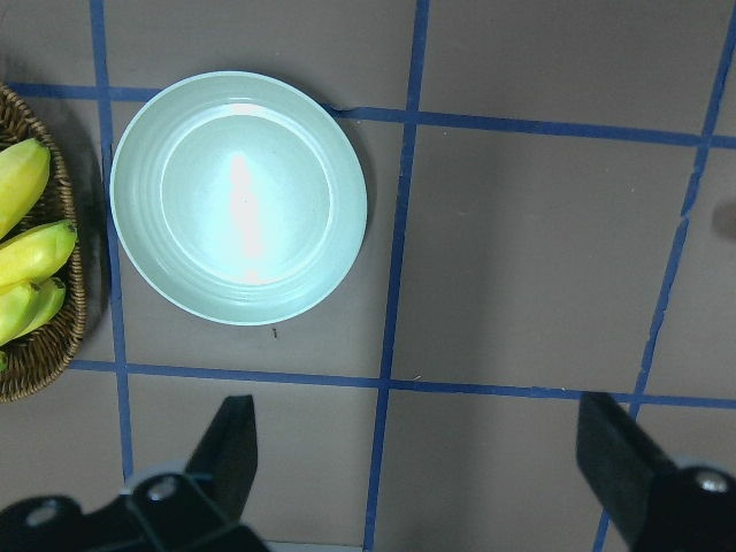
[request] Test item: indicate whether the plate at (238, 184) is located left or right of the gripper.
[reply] In the photo, the plate at (238, 184) is found to the left of the gripper.
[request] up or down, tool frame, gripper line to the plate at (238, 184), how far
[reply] Viewed through the wrist-mounted camera, the plate at (238, 184) is displaced vertically from the gripper's boresight by 2.1 inches up.
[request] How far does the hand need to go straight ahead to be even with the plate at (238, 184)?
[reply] The approach-axis offset between the TCP and the plate at (238, 184) is 11.1 inches.
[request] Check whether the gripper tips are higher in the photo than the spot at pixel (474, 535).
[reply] Yes.
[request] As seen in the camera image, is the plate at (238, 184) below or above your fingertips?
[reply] The plate at (238, 184) appears above the fingertips in the camera image.
